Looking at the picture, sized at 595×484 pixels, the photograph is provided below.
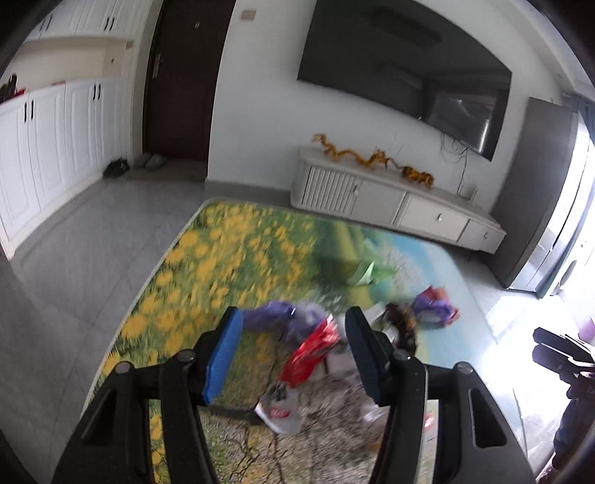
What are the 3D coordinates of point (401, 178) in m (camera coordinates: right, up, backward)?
(0.676, 0.459, -1.275)

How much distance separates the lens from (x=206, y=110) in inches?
65.14

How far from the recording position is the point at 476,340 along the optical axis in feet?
0.90

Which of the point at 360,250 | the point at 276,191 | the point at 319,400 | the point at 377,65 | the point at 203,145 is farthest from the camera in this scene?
the point at 203,145

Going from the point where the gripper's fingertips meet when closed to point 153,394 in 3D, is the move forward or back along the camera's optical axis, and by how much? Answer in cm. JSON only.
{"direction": "back", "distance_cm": 7.4}

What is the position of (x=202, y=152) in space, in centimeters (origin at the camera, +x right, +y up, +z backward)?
(-87.1, 92.9, -189.0)

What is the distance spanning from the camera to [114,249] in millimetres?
915

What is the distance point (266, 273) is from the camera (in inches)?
12.70

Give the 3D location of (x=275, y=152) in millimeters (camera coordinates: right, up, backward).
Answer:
(-123, 623, -1349)

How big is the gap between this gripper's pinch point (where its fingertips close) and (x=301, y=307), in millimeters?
94

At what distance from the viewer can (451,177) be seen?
140.7 centimetres

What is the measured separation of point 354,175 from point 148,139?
2.07 metres

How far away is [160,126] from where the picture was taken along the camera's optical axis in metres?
1.72

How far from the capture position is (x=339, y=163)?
3.818ft

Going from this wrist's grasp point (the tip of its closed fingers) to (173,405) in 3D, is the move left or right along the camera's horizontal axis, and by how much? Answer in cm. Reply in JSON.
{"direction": "left", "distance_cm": 3.5}

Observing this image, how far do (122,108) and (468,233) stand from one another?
3144mm

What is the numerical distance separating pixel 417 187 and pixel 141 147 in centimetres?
250.7

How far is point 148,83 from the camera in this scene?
142.7 cm

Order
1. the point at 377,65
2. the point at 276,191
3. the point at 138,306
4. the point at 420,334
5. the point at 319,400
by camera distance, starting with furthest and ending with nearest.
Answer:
1. the point at 276,191
2. the point at 377,65
3. the point at 420,334
4. the point at 138,306
5. the point at 319,400

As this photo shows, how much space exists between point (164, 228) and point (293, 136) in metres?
0.93

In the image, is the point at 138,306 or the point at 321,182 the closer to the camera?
the point at 138,306

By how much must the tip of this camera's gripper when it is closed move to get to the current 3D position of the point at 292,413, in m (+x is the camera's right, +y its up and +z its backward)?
(-0.002, -0.106, -0.032)

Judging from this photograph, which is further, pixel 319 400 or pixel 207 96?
pixel 207 96

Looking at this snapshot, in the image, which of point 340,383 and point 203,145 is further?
point 203,145

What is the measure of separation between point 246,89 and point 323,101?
467 mm

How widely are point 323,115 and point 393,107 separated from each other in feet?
1.47

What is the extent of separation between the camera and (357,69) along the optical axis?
3.155 ft
